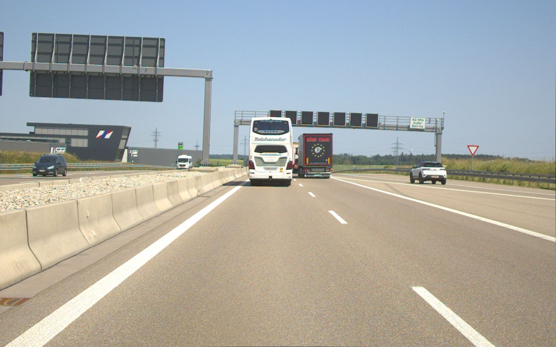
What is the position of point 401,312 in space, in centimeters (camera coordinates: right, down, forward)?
(130, 147, 1030)

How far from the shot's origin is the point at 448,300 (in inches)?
439

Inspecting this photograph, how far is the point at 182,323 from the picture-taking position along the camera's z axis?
9291mm

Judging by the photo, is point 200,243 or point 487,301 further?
point 200,243

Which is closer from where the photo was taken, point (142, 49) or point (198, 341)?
point (198, 341)

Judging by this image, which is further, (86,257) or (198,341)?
(86,257)

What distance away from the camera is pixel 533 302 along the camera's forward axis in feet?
36.0

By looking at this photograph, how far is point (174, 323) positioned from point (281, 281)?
3.57 metres

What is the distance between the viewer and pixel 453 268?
1454 centimetres

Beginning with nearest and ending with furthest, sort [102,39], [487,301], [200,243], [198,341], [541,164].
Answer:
[198,341] < [487,301] < [200,243] < [102,39] < [541,164]

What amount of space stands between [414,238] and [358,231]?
6.75 ft

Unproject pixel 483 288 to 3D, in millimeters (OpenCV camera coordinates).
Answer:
(2566, 1456, 12259)

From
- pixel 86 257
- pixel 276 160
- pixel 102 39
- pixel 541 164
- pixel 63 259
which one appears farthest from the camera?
pixel 541 164

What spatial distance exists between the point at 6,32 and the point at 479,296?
5874cm

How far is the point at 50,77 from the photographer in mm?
65656

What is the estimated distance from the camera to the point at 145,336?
8708mm

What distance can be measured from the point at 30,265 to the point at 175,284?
186 cm

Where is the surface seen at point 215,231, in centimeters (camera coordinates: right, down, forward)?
(-129, 131, 2127)

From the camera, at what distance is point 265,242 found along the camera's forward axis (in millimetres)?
18815

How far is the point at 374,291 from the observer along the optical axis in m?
11.9

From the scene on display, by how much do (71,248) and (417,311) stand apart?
6434mm

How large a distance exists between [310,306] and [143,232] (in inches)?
416

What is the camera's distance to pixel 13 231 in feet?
39.3
